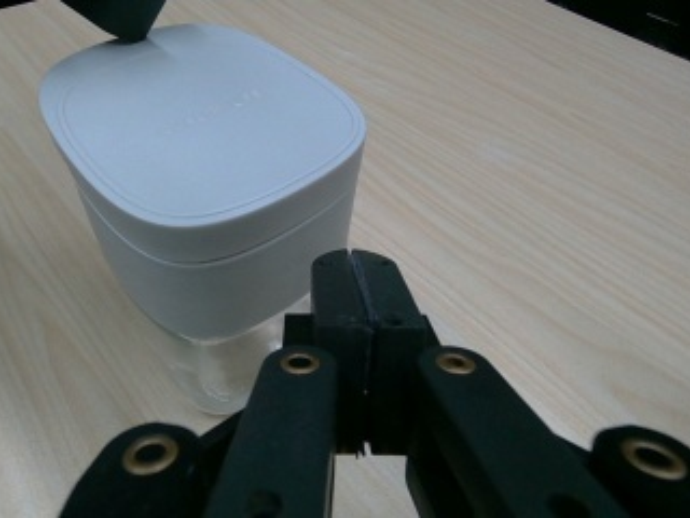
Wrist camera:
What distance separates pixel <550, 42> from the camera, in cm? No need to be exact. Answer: 43 cm.
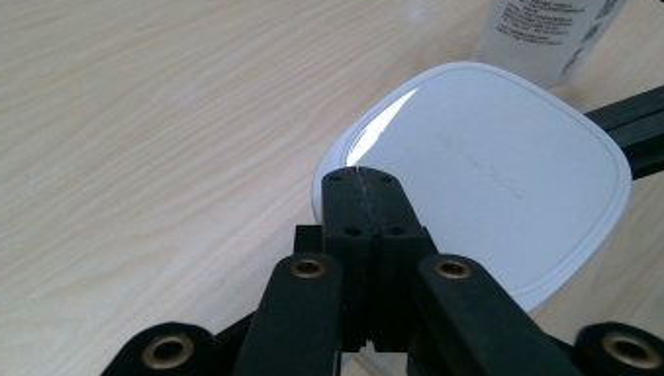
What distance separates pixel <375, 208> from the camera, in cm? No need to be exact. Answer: 9 cm.
